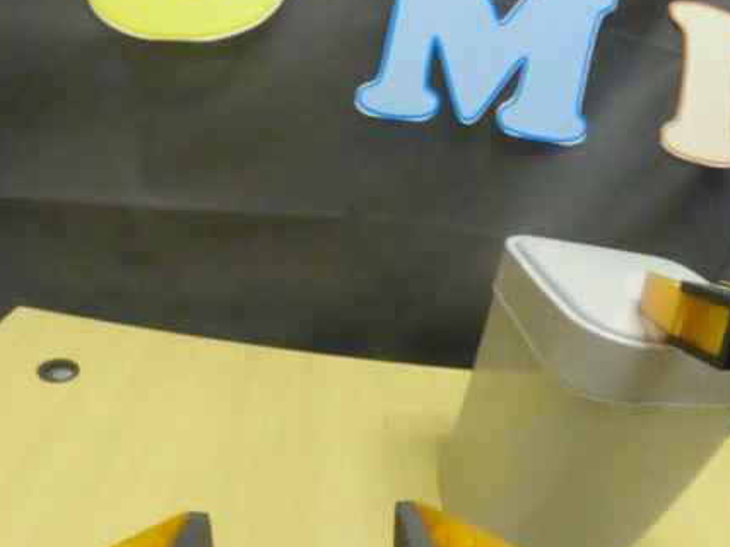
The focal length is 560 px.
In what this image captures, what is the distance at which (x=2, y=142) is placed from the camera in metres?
0.689

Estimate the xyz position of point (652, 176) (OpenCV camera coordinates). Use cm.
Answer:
(46.0, -17.2, 77.4)

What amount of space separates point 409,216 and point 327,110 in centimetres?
22.1

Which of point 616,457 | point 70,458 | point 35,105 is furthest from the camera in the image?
point 35,105

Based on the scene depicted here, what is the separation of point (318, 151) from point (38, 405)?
0.562 metres

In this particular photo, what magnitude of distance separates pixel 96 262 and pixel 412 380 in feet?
1.772

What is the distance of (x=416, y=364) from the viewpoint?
3.069 ft

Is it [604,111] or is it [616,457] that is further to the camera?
[604,111]

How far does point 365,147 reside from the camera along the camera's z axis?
2.583 feet

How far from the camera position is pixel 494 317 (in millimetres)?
522

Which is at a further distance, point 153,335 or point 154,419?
point 153,335

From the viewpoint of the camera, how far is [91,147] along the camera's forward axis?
72.1 centimetres

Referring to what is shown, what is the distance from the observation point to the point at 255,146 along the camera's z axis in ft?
2.499

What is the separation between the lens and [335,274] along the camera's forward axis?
0.854m

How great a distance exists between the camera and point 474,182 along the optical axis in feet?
2.716

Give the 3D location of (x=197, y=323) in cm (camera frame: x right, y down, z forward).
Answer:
(-27.0, 9.3, 85.3)

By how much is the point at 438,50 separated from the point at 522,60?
0.425 feet

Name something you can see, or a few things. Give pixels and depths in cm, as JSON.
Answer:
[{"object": "bare desk", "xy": [235, 436], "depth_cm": 63.1}, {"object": "garbage bin", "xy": [587, 419], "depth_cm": 36.4}]
